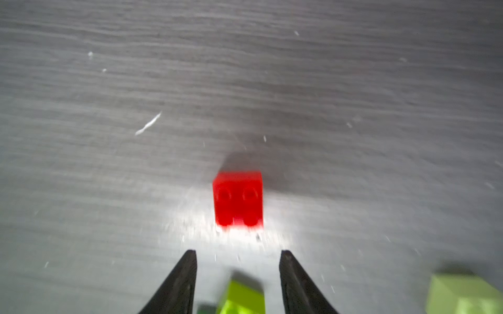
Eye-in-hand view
What's the remaining forward stroke to the red brick? I need it in cm. A rough figure will do.
=> 3 centimetres in the pointing direction.
